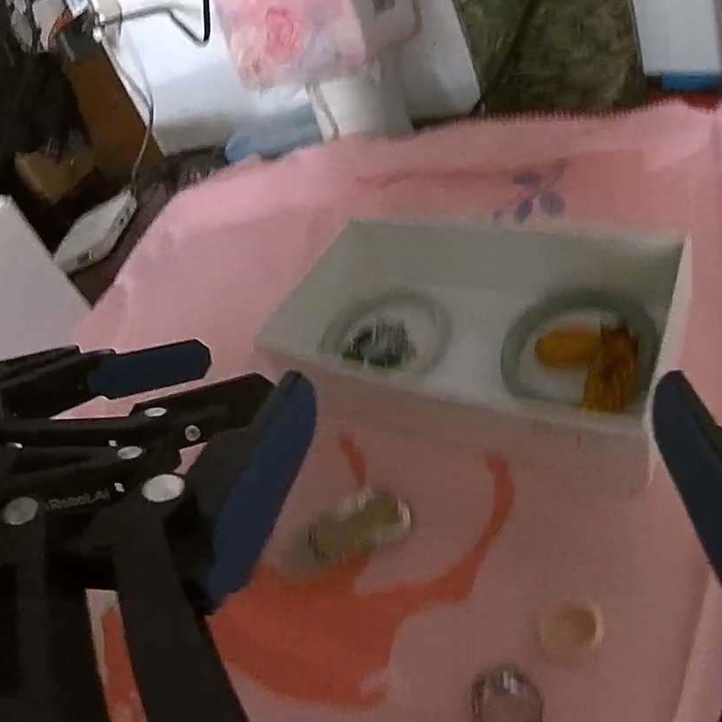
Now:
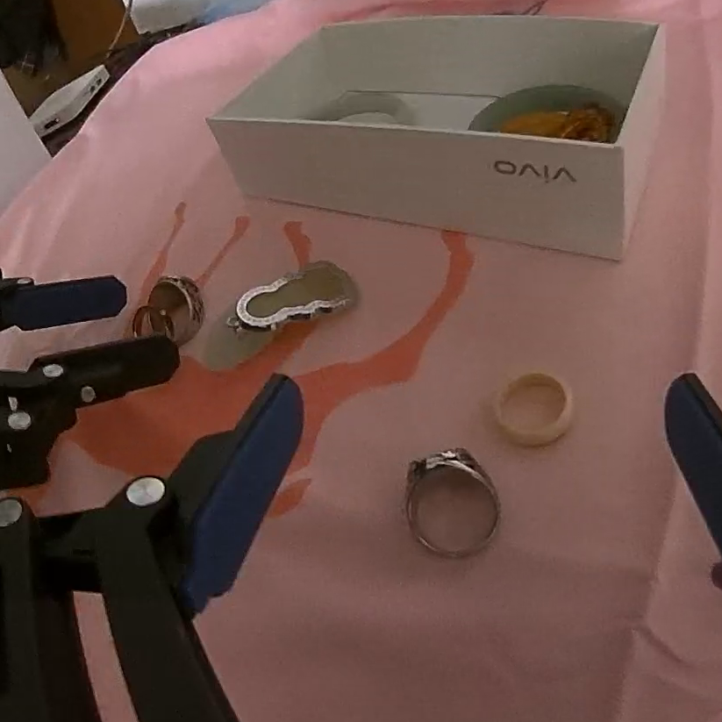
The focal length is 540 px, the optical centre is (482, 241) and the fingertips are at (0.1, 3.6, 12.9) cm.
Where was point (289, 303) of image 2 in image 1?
[355, 527]
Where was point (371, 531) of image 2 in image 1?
out of view
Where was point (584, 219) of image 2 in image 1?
[616, 454]
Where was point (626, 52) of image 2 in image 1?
[655, 272]
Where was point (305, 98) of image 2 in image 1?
[343, 295]
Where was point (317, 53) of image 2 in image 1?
[349, 248]
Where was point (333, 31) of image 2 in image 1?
[363, 227]
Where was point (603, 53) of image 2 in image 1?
[632, 269]
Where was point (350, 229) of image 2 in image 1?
[400, 448]
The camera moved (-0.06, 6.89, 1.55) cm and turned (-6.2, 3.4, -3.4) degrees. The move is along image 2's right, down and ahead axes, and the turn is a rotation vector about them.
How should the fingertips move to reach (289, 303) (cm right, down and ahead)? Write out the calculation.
Match in image 1: (355, 527)
Lens distortion: too large to triangulate
Estimated depth ≈ 17.7 cm
Right of the camera ≈ -6.6 cm
Down from the camera ≈ 2.1 cm
Offset = (right, down, depth) − fingertips = (-6.6, 2.1, 17.7) − (0.1, 3.6, 12.9) = (-6.7, -1.5, 4.8) cm
Would closing now pinch that exact spot? no
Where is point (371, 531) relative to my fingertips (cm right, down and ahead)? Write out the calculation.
Match in image 1: out of view, so can't triangulate
Estimated depth ≈ 12.7 cm
Right of the camera ≈ -3.0 cm
Down from the camera ≈ 7.7 cm
Offset = (right, down, depth) − fingertips = (-3.0, 7.7, 12.7) − (0.1, 3.6, 12.9) = (-3.1, 4.1, -0.2) cm
Would closing now pinch that exact spot? no
